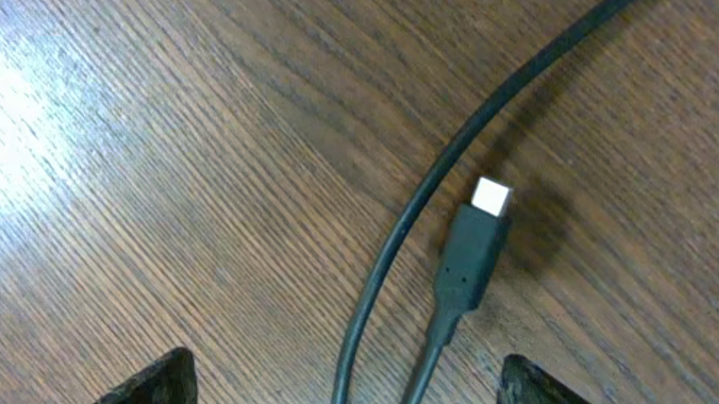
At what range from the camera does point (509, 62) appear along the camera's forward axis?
0.376 feet

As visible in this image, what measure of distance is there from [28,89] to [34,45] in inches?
0.49

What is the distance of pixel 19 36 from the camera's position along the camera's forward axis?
0.132m

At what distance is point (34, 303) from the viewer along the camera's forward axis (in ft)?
0.452

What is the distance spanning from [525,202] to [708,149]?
4.3cm

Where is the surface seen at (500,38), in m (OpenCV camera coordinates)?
(0.034, -0.040, 0.114)

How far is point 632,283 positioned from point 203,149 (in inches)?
4.50

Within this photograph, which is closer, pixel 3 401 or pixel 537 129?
pixel 537 129

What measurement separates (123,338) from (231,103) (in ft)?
0.245

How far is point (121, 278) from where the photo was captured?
0.436ft

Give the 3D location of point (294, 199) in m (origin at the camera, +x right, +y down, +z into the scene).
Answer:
(-0.017, -0.001, 0.124)

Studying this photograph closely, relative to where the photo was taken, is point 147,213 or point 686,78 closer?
point 686,78

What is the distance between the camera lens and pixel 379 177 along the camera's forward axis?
0.121 m

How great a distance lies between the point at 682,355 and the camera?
11.4 cm

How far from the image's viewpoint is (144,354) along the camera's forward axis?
13.4 centimetres

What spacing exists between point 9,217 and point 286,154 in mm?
87

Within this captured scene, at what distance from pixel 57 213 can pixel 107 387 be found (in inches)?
2.09

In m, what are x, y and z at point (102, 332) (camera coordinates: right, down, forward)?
(-0.075, 0.038, 0.135)

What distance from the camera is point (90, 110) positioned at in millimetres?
130

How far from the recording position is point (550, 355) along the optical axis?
11.8 centimetres
